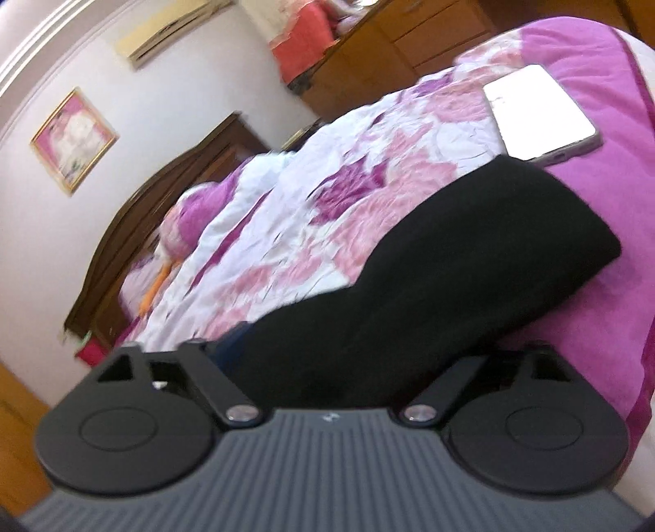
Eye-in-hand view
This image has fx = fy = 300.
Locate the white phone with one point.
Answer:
(x=540, y=114)
